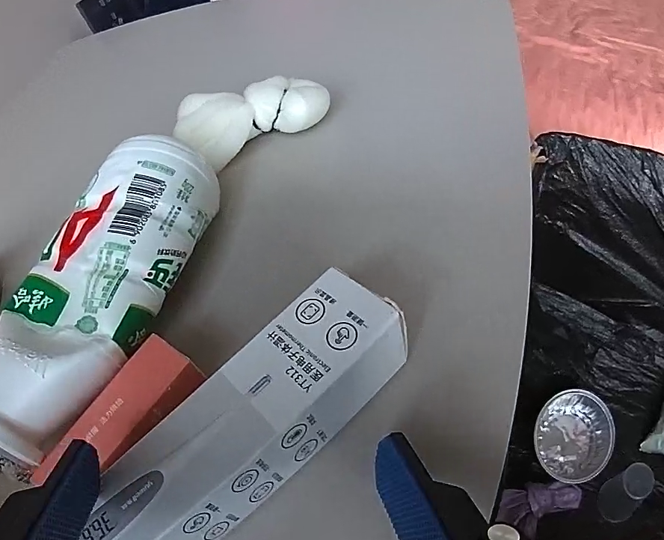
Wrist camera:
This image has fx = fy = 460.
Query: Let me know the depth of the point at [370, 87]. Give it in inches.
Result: around 9.1 inches
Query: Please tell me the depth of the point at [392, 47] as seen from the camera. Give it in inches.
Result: around 10.0 inches
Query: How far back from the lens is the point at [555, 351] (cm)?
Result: around 39.2 centimetres
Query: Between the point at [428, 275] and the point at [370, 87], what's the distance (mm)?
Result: around 124 millimetres
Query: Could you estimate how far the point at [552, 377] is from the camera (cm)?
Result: around 38.6 centimetres
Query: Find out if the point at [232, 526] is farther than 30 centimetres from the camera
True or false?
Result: false
